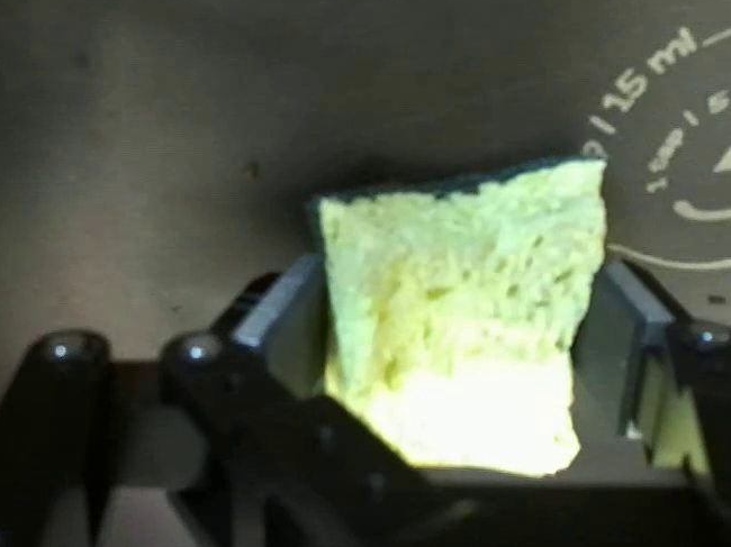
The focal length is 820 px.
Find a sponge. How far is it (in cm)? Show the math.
Position in the image: (463, 309)
Edges: (332, 330), (583, 315)
Apparent size = sqrt((583 - 332)**2 + (330 - 315)**2) = 251 px
Actual size ~ 4.6 cm
Depth = focal length * actual size / apparent size = 820 * 4.6 / 251 = 15.0 cm
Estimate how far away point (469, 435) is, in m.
0.152
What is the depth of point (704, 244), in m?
0.172
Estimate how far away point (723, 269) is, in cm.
17.7
